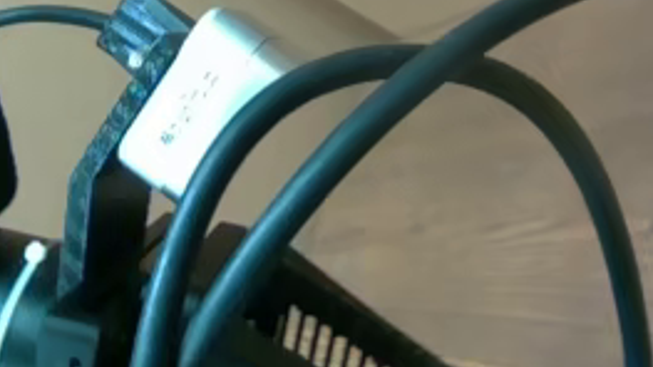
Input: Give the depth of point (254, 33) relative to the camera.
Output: Around 18.1 cm.
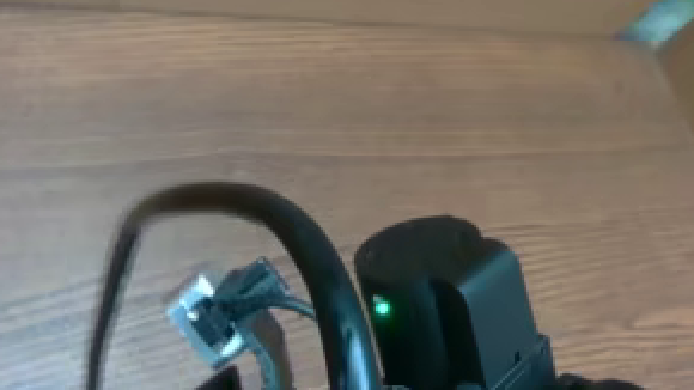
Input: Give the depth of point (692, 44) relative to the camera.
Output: Around 103.0 cm.
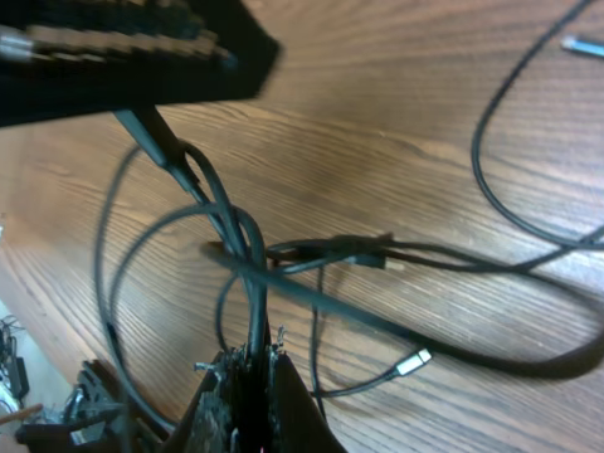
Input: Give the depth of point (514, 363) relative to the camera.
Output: Around 28.8 cm.
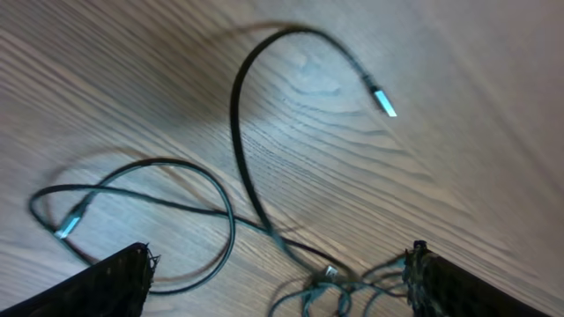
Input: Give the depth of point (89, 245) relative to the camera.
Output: Around 26.6 cm.
